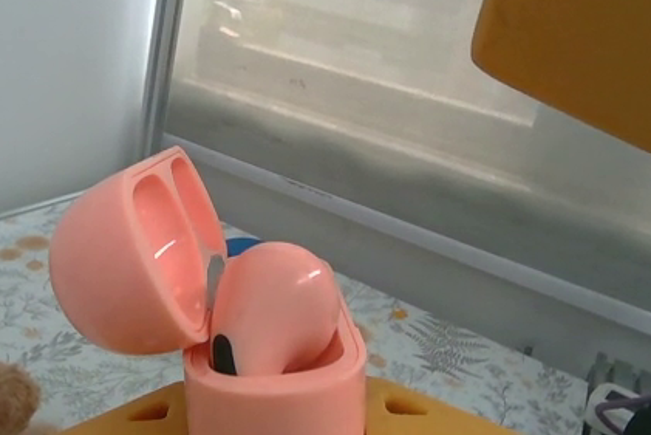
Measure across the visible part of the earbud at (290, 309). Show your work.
Actual size: about 1.5 cm
Edge pixels: (214, 309), (339, 309)
Size in pixels = 339 - 214 = 125 px
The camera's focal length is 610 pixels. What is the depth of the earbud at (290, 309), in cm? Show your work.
Depth = focal length * actual size / size in pixels = 610 * 1.5 / 125 = 7.3 cm
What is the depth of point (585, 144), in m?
0.768
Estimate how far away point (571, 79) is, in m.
0.090
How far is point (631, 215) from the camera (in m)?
0.757
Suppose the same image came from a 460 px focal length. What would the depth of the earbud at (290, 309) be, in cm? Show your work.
Depth = focal length * actual size / size in pixels = 460 * 1.5 / 125 = 5.5 cm
